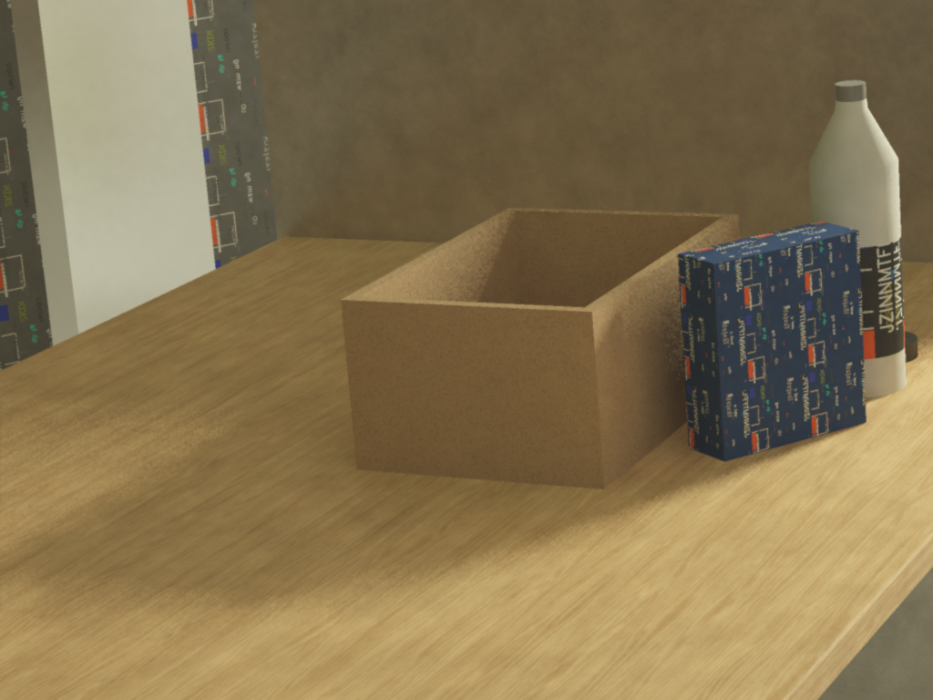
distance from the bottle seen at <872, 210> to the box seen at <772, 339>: 20 cm
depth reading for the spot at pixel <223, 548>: 239 cm
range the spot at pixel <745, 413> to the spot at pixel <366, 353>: 36 cm
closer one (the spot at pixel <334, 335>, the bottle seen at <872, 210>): the bottle seen at <872, 210>
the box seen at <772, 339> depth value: 251 cm
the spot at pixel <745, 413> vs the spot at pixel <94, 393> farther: the spot at pixel <94, 393>
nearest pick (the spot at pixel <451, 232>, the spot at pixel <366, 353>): the spot at pixel <366, 353>
